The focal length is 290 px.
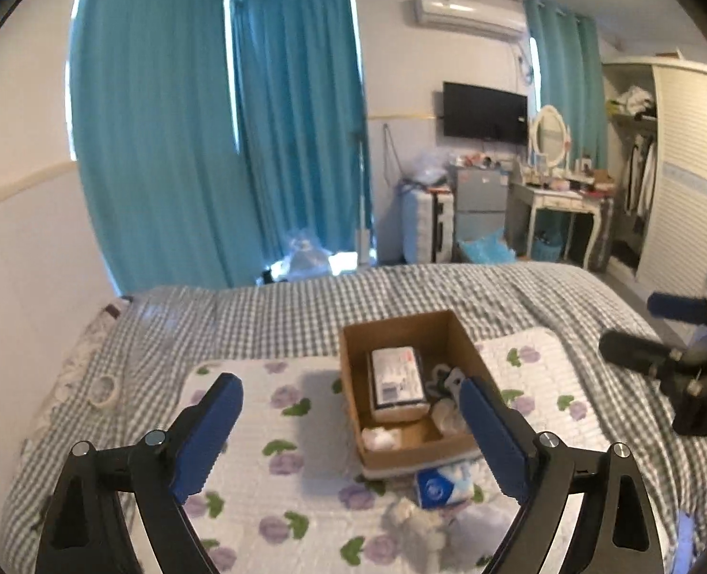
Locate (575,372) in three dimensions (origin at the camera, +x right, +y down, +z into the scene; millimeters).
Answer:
(425, 157, 425)

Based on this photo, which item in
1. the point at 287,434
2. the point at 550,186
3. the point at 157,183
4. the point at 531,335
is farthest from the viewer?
the point at 550,186

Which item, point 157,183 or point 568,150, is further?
point 568,150

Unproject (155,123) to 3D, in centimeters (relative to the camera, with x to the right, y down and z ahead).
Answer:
(-83.6, -70.9, 89.5)

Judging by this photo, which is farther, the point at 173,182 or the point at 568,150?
the point at 568,150

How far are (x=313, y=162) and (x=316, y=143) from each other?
0.152 metres

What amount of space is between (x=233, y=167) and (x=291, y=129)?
532mm

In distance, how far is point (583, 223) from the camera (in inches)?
75.36

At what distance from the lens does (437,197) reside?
1732 millimetres

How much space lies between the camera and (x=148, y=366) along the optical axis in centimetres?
49.6

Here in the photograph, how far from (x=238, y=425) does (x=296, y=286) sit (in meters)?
0.384

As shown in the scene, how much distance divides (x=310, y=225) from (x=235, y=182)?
705 mm

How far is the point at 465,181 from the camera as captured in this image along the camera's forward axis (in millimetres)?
1710

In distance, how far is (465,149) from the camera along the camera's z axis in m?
1.927

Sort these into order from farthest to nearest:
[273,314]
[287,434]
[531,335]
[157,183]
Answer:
1. [157,183]
2. [273,314]
3. [531,335]
4. [287,434]

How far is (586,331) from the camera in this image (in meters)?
0.484

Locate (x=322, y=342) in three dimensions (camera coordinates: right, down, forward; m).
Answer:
(-0.059, 0.106, 0.551)

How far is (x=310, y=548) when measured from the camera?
253mm

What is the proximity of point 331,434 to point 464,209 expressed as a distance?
68.82 inches

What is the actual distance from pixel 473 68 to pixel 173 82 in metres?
1.978

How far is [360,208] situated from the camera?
2177 mm

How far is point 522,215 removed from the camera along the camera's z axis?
1940mm

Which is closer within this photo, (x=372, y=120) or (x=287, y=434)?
(x=287, y=434)
